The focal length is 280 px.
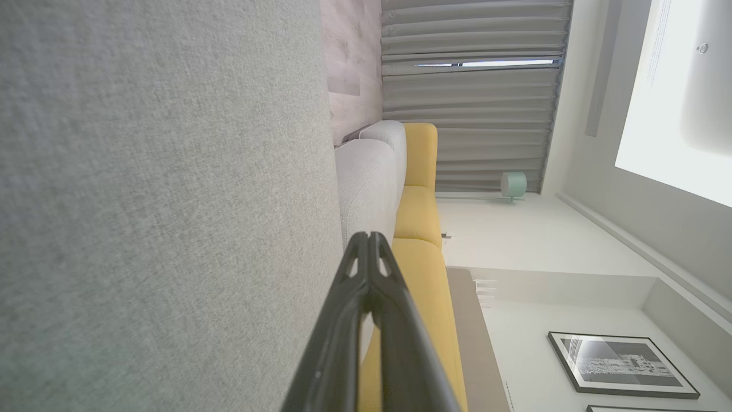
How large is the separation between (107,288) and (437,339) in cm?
106.7

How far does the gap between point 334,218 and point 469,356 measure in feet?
4.025

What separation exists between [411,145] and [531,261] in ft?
4.768

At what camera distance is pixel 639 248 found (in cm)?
208.3

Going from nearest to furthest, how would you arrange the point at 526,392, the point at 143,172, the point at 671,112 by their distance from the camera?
the point at 143,172
the point at 526,392
the point at 671,112

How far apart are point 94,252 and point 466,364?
1432 millimetres

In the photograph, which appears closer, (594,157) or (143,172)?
(143,172)

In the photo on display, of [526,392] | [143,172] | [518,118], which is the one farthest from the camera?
[518,118]

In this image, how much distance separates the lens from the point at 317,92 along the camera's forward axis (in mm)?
318

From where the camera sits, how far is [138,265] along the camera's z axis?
114 millimetres

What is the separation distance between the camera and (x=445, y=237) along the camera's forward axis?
244.1 cm

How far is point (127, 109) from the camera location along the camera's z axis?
0.108m

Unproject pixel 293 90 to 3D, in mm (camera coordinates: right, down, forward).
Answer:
(-65, -114, 248)

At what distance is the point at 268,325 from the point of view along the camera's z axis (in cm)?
21.1

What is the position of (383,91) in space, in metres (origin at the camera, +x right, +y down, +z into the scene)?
(0.211, -1.541, 3.393)

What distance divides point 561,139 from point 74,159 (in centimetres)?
400.2

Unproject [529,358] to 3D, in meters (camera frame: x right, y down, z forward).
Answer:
(0.942, 0.812, 1.578)

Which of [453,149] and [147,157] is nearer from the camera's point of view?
[147,157]

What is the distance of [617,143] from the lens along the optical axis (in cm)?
252.9

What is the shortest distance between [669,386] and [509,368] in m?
0.794

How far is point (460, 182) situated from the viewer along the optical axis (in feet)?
11.940

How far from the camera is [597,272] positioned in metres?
1.876

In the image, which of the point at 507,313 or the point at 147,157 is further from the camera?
the point at 507,313
